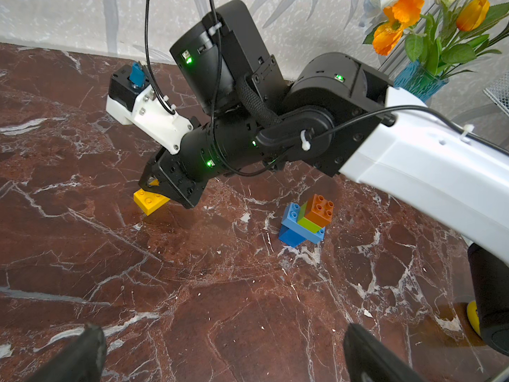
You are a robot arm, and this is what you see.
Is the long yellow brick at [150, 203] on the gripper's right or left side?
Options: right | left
left
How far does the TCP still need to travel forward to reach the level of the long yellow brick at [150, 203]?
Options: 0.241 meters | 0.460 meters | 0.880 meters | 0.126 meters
0.241 meters
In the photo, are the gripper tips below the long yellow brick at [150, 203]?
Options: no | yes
yes
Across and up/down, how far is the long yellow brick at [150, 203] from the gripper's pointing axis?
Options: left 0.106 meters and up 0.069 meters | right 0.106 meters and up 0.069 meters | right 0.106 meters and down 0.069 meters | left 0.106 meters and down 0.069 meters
left 0.106 meters and down 0.069 meters
